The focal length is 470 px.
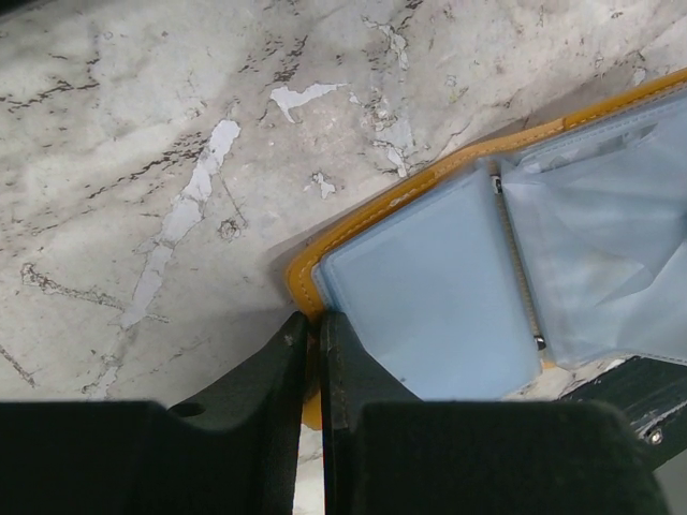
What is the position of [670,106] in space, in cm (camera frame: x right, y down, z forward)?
(8.8, -4.1, 12.6)

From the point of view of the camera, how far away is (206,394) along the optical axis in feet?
0.266

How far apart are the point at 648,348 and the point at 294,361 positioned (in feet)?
0.433

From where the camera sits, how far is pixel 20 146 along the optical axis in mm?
102

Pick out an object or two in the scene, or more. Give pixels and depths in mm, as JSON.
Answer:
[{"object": "cover", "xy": [619, 247], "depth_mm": 147}]

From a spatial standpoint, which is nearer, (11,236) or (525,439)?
(525,439)

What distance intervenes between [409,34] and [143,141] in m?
0.076

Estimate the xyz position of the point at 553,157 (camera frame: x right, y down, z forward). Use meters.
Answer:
(0.064, -0.031, 0.142)

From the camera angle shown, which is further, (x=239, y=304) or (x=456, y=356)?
(x=456, y=356)

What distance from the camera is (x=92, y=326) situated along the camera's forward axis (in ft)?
0.408

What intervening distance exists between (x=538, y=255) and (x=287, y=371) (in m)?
0.103

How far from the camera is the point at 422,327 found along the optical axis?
0.161m

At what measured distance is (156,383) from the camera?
13.9 cm

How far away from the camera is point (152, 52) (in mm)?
105

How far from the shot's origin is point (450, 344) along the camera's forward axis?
0.168 m

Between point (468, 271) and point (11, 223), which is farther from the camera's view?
point (468, 271)

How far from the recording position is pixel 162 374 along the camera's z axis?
0.455 feet
